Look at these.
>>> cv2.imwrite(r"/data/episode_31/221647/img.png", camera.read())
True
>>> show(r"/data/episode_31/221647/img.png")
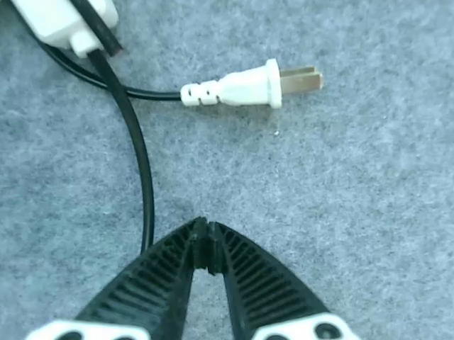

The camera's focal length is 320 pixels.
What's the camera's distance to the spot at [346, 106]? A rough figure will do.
14 cm.
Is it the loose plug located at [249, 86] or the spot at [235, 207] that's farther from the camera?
The spot at [235, 207].
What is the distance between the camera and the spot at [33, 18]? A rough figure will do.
12 cm.
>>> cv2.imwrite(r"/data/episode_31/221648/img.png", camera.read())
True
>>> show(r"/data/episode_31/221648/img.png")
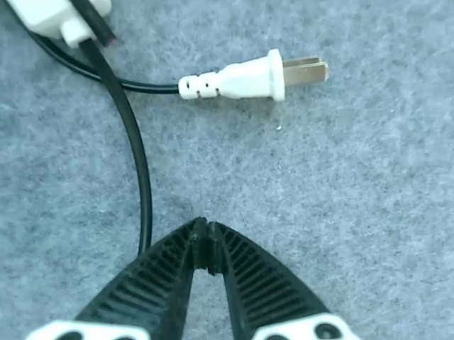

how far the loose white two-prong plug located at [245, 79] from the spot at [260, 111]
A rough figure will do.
2 cm.
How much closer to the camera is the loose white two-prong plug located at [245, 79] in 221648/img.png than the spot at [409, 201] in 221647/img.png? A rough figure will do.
3 cm.
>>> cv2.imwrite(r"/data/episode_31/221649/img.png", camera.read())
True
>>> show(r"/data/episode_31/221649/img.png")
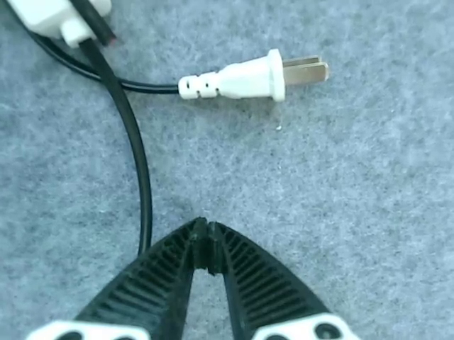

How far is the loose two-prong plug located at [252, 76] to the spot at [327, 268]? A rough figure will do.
9 cm.
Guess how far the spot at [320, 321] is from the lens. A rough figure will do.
8 cm.
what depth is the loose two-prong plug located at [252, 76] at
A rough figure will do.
12 cm.
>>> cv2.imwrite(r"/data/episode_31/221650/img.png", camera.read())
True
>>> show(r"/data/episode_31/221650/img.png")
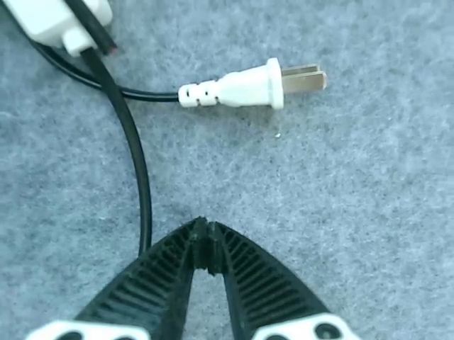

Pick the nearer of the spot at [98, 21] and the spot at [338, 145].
The spot at [98, 21].
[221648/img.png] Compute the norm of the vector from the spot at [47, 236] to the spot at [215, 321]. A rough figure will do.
9 cm.
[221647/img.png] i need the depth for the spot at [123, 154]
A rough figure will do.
14 cm.
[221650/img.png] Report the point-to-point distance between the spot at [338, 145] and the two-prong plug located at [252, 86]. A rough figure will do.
5 cm.
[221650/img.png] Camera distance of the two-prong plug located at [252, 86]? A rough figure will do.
12 cm.
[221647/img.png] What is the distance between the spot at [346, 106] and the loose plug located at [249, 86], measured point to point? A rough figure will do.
5 cm.
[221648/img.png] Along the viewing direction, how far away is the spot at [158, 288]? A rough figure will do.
9 cm.
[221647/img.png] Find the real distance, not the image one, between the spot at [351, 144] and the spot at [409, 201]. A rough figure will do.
4 cm.
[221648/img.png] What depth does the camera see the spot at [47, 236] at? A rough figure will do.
14 cm.
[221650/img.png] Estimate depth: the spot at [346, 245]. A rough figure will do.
15 cm.
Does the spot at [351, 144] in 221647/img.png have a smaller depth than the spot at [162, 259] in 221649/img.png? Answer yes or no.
No.
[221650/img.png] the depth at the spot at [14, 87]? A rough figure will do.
13 cm.
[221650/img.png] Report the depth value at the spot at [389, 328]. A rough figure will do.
15 cm.
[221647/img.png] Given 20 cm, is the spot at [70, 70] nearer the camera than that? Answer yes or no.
Yes.
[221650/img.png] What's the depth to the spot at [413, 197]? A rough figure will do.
14 cm.
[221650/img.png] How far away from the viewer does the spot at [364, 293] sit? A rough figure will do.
15 cm.
